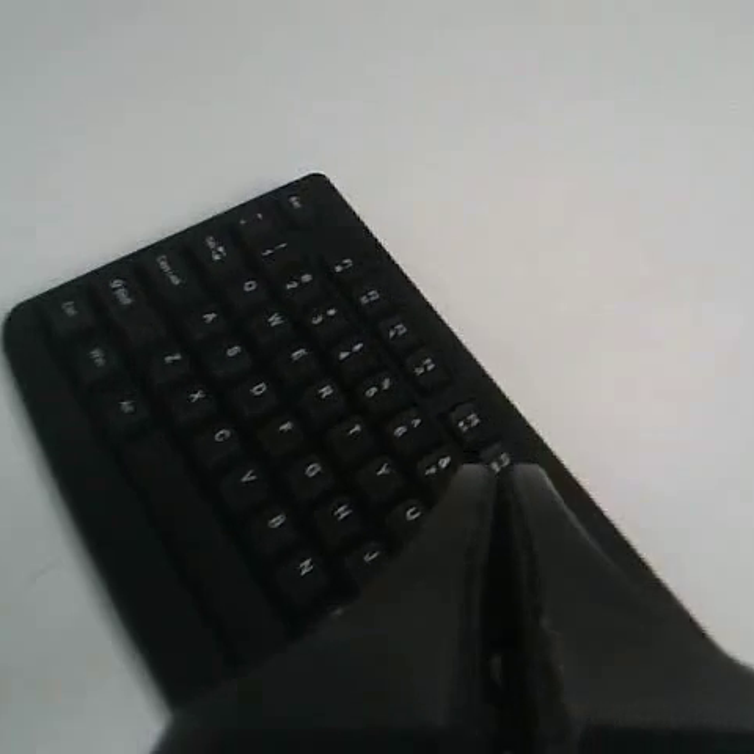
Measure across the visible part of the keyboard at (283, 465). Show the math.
True size ≈ 14.4 cm
Opposite edges: (90, 552), (485, 375)
Size in the image = √((485 - 90)² + (552 - 375)²) = 433 px
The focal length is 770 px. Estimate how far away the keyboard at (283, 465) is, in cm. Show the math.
Depth = focal length × true size / size in the image = 770 × 14.4 / 433 = 25.6 cm
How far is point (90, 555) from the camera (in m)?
0.258
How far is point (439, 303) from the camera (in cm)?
32.5
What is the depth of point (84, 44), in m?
0.384
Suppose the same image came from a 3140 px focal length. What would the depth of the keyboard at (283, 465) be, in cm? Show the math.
Depth = focal length × true size / size in the image = 3140 × 14.4 / 433 = 104.4 cm
